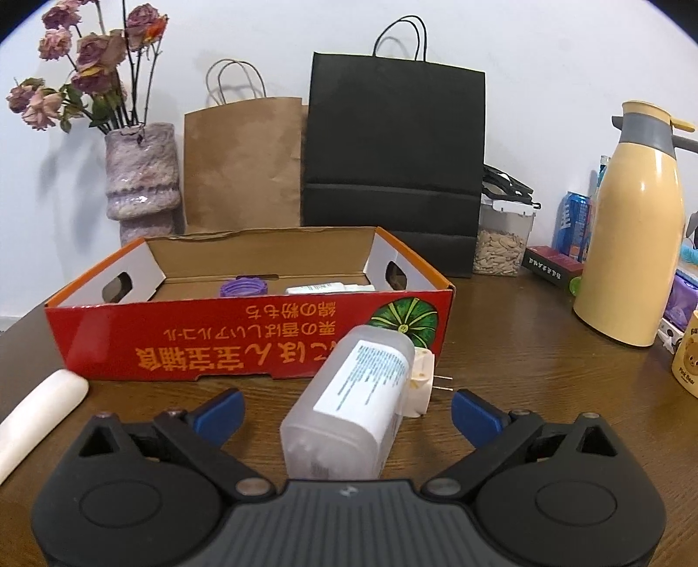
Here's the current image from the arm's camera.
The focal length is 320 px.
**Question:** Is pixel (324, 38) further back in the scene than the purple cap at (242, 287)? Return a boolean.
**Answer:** true

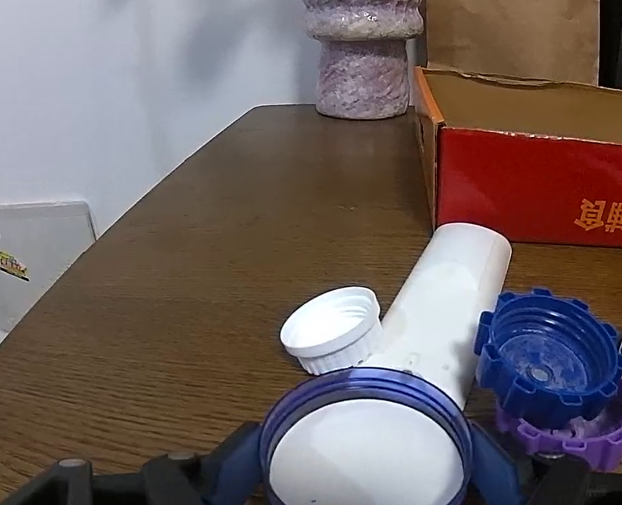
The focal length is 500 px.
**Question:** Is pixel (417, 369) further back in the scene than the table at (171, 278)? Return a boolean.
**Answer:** false

